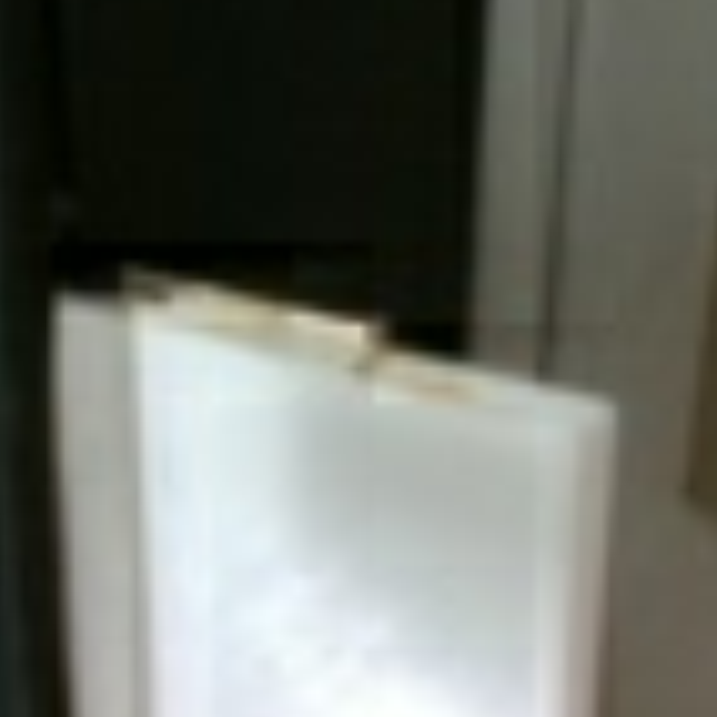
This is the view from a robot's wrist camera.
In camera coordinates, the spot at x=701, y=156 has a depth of 5.8 in.
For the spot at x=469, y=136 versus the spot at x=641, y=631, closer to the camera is the spot at x=469, y=136.
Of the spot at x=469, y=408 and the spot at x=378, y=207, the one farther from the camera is the spot at x=378, y=207.
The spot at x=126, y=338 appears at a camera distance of 4.0 in.
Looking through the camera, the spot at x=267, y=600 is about 3.7 in away.
